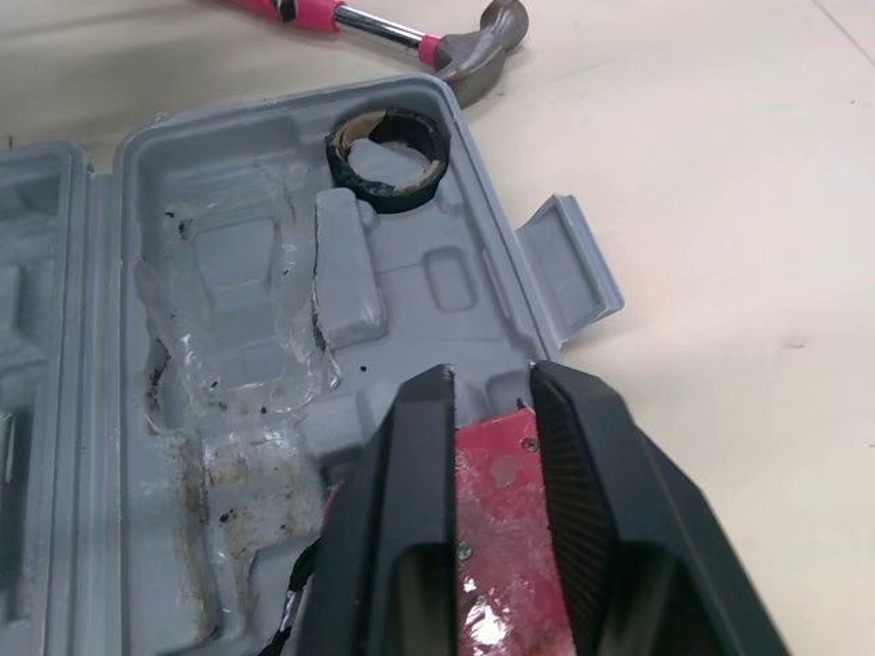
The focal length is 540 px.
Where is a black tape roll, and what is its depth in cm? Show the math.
Location: (387, 155)
Endpoints: (328, 160), (447, 160)
Apparent size = 447 - 328 = 119 px
Actual size ≈ 4.2 cm
Distance from the camera = focal length × actual size / apparent size = 540 × 4.2 / 119 = 19.1 cm
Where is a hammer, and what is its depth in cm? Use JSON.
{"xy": [470, 62], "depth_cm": 21.6}
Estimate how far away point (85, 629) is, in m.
0.125
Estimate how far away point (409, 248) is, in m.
0.180
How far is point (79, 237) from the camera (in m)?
0.171
